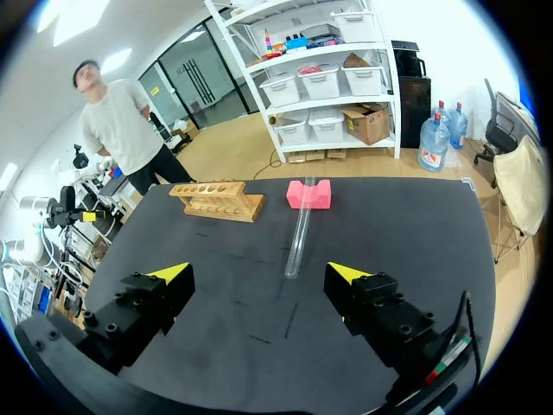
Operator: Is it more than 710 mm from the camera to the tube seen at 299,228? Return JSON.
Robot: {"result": false}
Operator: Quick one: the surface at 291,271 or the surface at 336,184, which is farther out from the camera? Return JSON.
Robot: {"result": "surface at 336,184"}
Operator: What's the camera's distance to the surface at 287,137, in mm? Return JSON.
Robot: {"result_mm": 1607}
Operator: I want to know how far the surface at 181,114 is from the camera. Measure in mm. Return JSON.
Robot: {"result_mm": 3923}
